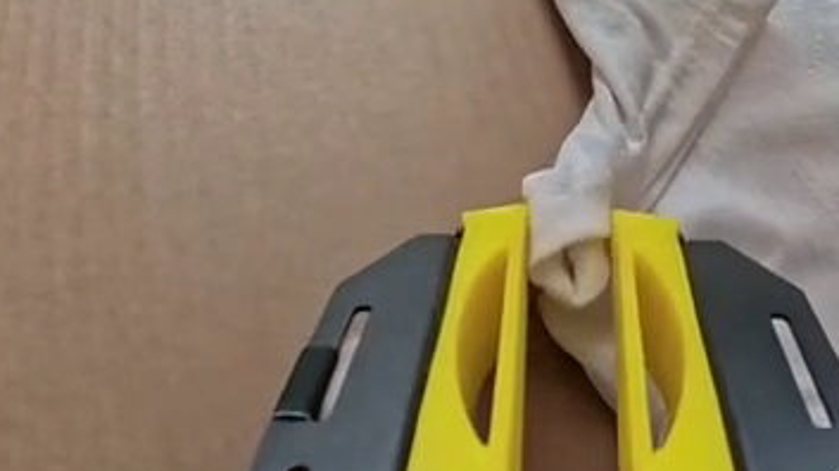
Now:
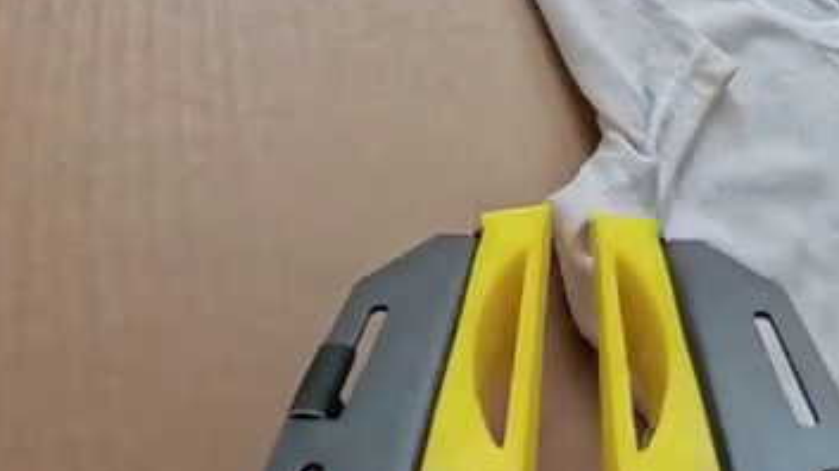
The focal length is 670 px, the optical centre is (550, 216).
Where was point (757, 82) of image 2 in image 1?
[800, 6]
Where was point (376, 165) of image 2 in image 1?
[300, 160]
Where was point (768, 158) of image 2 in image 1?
[814, 97]
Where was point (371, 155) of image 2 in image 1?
[295, 150]
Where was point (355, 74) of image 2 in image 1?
[280, 54]
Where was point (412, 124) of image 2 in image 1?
[346, 105]
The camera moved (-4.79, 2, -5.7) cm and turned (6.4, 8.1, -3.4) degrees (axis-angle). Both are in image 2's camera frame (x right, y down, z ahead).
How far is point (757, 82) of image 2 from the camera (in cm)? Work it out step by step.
Match in image 1: (800, 6)
Lens distortion: too large to triangulate
Depth by eye ≈ 44.1 cm
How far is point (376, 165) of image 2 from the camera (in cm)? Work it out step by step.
Match in image 1: (300, 160)
Lens distortion: too large to triangulate
Depth by eye ≈ 27.3 cm
